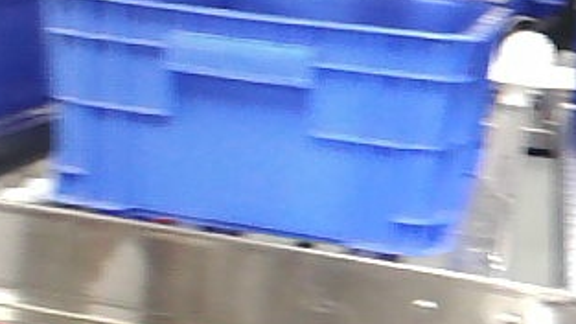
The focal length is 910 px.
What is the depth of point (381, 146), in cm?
64.0
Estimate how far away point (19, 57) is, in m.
0.895
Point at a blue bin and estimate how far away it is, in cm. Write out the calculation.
Position in the image: (289, 107)
Edges: (52, 88), (480, 130)
Apparent span = sqrt((480 - 52)**2 + (130 - 88)**2) = 430 px
Actual span ~ 31.9 cm
Distance = focal length * actual span / apparent span = 910 * 31.9 / 430 = 67.5 cm
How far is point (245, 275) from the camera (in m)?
0.618
